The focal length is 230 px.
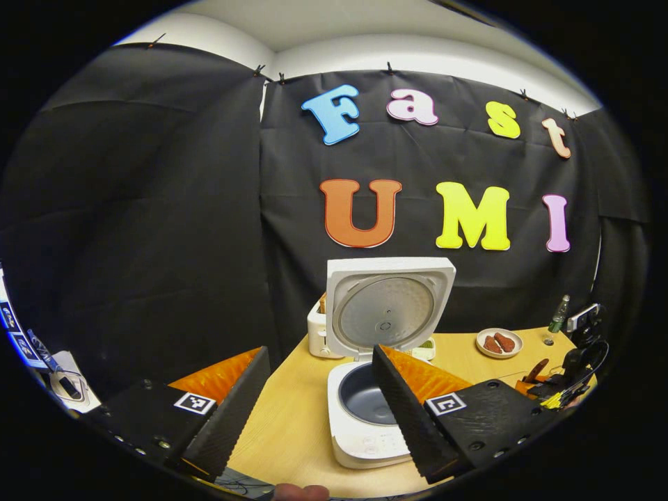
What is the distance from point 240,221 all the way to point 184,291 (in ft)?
1.219

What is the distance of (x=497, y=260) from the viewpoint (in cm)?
73.7

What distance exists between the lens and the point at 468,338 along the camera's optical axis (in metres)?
0.655

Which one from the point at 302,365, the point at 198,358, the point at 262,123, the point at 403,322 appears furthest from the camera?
the point at 262,123

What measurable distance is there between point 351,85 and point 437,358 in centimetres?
129.8

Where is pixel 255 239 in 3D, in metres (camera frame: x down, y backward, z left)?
(-0.051, -0.882, 0.325)

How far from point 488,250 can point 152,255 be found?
121.1 centimetres

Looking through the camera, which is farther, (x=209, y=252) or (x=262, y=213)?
(x=262, y=213)

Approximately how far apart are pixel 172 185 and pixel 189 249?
0.832 feet

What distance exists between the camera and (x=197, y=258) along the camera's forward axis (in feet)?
2.175

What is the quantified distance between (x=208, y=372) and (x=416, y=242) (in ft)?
2.748

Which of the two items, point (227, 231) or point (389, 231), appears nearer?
point (227, 231)

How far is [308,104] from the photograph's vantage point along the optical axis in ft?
2.709

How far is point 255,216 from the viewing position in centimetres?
87.5

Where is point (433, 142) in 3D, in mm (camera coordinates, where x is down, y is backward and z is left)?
(-509, -752, -415)

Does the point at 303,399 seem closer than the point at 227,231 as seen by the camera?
Yes

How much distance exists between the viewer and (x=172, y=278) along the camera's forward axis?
1.893 feet

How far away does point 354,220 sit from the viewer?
87.5cm

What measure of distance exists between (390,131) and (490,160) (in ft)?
1.496

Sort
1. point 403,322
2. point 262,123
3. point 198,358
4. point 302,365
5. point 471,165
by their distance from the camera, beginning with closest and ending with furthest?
1. point 403,322
2. point 302,365
3. point 198,358
4. point 471,165
5. point 262,123

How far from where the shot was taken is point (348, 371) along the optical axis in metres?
0.365

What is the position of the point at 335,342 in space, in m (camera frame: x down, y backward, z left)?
(0.211, -0.418, -0.003)

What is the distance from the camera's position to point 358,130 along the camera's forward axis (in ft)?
2.682
